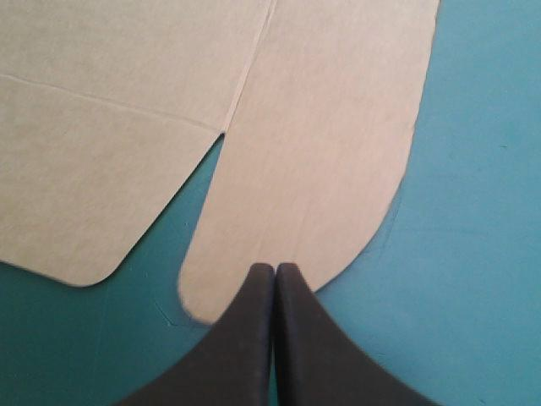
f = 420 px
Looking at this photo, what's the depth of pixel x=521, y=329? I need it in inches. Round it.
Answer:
7 in.
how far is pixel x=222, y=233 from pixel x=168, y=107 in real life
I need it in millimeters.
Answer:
76 mm.
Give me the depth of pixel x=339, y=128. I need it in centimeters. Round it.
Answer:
22 cm.
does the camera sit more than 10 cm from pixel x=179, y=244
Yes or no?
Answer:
Yes.
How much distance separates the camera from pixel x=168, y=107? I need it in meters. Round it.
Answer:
0.23 m.
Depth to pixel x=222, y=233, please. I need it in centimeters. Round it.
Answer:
20 cm.
